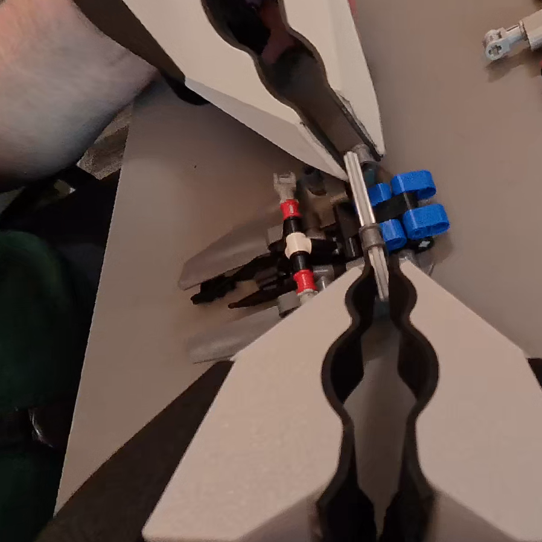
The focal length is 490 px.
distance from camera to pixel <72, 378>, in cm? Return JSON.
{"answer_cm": 29.5}
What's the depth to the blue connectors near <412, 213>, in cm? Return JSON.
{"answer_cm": 16.2}
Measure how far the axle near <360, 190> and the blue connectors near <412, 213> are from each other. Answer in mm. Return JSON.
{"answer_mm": 20}
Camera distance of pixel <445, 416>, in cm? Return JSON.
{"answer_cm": 7.5}
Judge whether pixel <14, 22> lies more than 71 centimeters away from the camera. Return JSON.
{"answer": false}
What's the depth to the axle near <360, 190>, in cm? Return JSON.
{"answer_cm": 15.9}
